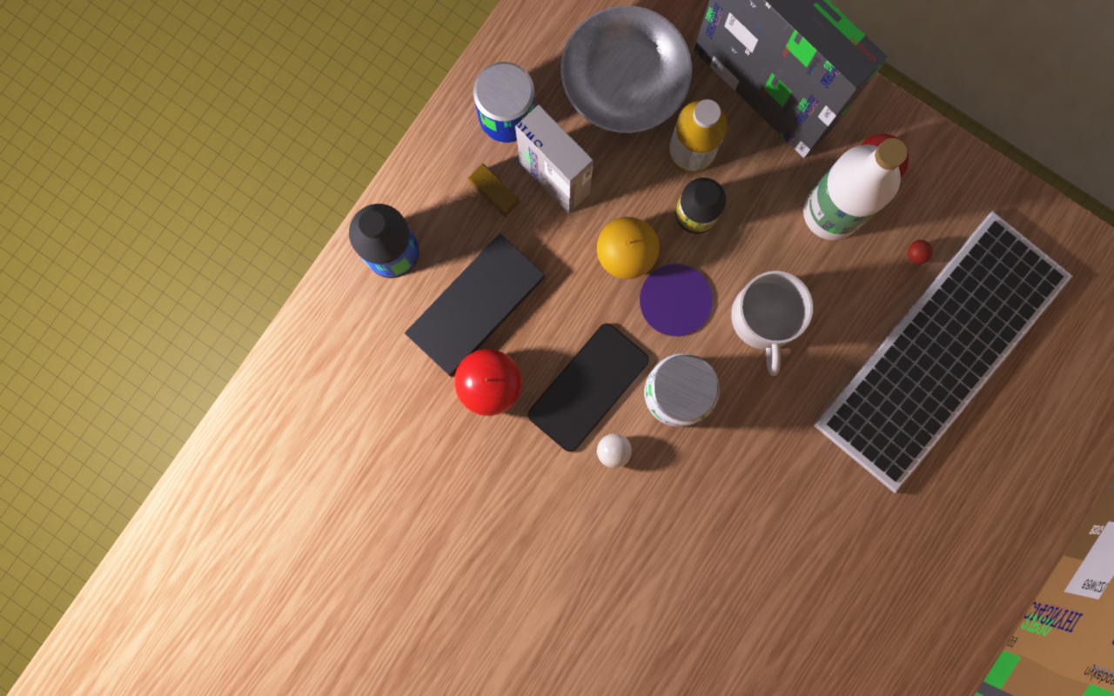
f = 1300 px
**Depth to the spot at pixel 1031,277, please. [centimetres] Round it. Say it as you would aloud.**
One hundred sixty-four centimetres.

**Guess how far the keyboard at pixel 942,351 is from the lens. [centimetres] Round it. Say it as you would aloud.**
One hundred sixty-four centimetres.

**Tell me the distance from the viewpoint to the mug at pixel 772,313. [centimetres] Round it. Say it as you would aloud.**
One hundred sixty-five centimetres.

**Find the depth of the jar at pixel 681,390. [centimetres] Round it. Say it as you would aloud.**
One hundred fifty-five centimetres.

**How much distance separates the camera from the bottle at pixel 700,205? [centimetres] Round it. Say it as you would aloud.**
One hundred fifty-six centimetres.

**Please report the distance between the lens and the spot at pixel 904,459. [centimetres] Round it. Say it as you would aloud.**
One hundred sixty-two centimetres.

